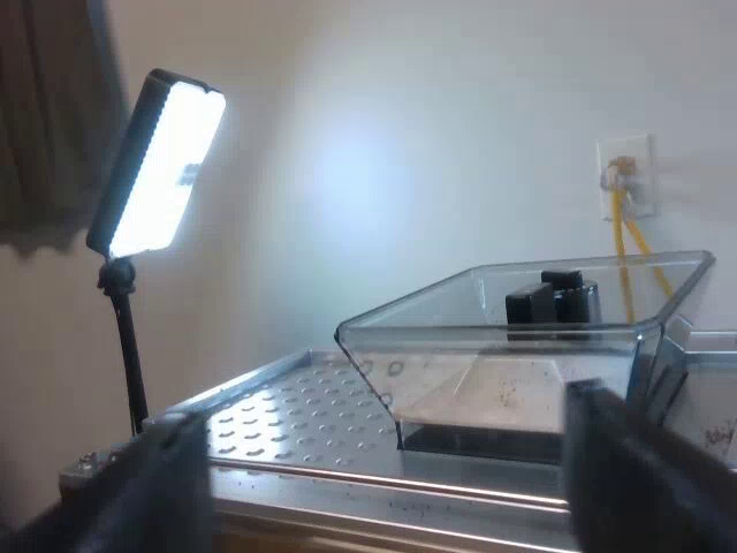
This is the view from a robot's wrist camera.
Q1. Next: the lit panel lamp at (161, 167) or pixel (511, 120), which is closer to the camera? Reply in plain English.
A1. The lit panel lamp at (161, 167) sits closer.

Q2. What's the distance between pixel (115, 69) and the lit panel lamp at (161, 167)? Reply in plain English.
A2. About 854mm, straight-line.

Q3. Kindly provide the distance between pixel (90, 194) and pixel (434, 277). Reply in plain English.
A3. ~887mm

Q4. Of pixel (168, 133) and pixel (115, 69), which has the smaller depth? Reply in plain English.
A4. Pretty sure it's pixel (168, 133).

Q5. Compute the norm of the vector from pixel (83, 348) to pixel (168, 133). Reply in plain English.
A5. Looks like 1096mm.

